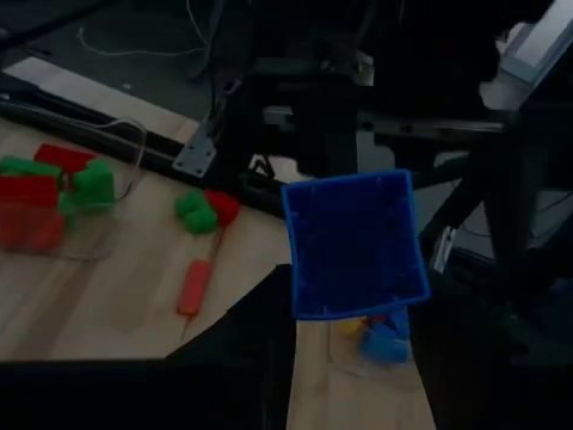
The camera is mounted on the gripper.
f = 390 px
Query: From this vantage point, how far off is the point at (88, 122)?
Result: Around 0.641 m
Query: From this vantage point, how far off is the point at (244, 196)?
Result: Around 0.645 m
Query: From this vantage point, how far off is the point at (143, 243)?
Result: Around 0.525 m
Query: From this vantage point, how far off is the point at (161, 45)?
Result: Around 2.848 m
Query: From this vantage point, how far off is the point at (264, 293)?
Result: Around 0.086 m
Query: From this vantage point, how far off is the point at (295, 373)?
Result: Around 0.462 m
